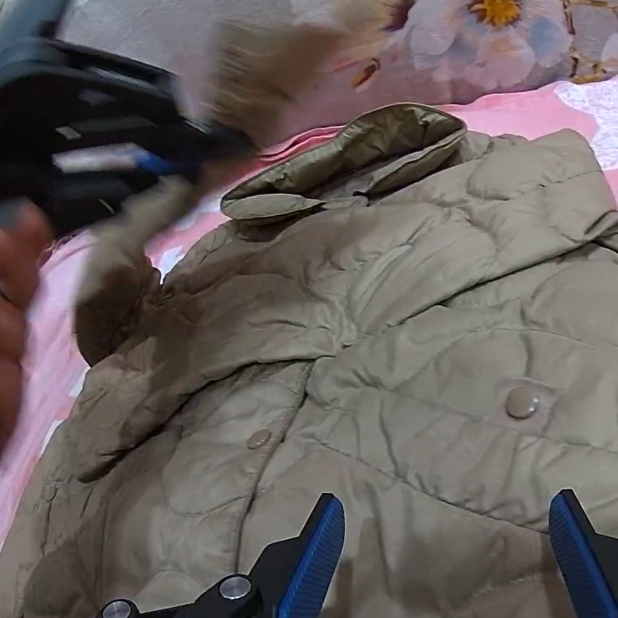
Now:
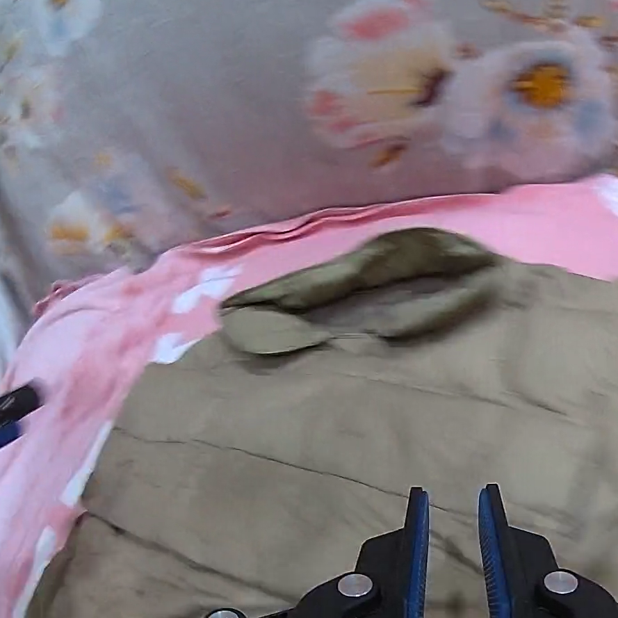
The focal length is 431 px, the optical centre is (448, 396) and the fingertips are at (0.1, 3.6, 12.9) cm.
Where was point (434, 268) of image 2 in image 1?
[410, 143]
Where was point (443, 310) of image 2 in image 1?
[418, 161]
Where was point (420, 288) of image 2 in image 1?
[398, 157]
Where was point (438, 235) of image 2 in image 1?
[411, 108]
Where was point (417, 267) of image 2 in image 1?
[395, 144]
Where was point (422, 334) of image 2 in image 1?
[401, 187]
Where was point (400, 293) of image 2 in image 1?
[381, 165]
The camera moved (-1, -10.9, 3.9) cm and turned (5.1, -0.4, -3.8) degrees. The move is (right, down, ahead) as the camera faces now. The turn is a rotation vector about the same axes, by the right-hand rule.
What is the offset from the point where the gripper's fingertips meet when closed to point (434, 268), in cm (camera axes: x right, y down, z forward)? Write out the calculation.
In image 1: (410, 143)
Lens distortion: too large to triangulate
Depth ≈ 34.4 cm
Right of the camera ≈ -1.1 cm
Down from the camera ≈ -10.5 cm
From the fingertips = (right, down, depth) - fingertips = (-1.1, -10.5, 34.4) - (0.1, 3.6, 12.9) = (-1.2, -14.1, 21.5) cm
Is that point where the fingertips would close? no
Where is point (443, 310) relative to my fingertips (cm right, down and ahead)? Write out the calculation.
In image 1: (418, 161)
Lens distortion: too large to triangulate
Depth ≈ 31.3 cm
Right of the camera = (x - centre x) × depth / focal length = (443 - 448) × 31.3 / 431 = -0.4 cm
Down from the camera = (y - centre y) × depth / focal length = (310 - 396) × 31.3 / 431 = -6.2 cm
From the fingertips = (right, down, depth) - fingertips = (-0.4, -6.2, 31.3) - (0.1, 3.6, 12.9) = (-0.5, -9.8, 18.4) cm
Is that point where the fingertips would close? no
